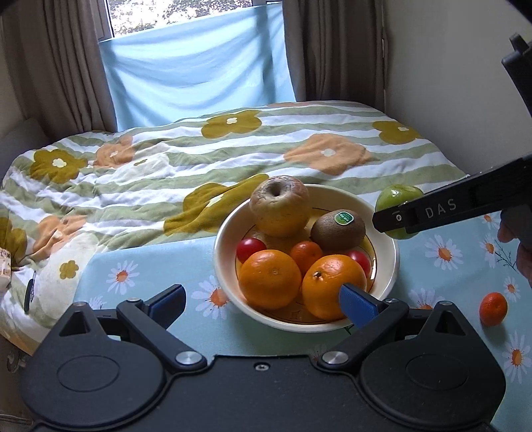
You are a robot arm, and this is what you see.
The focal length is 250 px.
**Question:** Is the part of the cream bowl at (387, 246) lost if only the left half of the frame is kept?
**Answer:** Yes

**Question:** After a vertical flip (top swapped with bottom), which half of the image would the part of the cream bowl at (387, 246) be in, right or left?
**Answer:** Right

